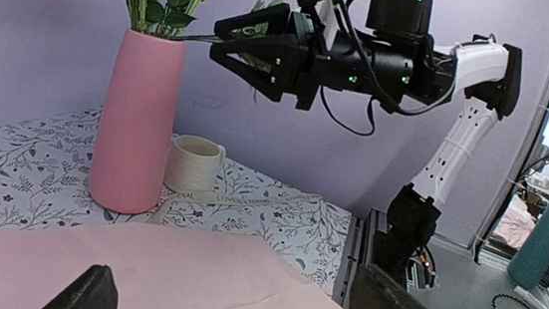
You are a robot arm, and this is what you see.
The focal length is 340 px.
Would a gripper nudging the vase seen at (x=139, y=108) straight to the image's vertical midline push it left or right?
right
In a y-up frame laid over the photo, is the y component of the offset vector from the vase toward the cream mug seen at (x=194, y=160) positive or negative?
negative
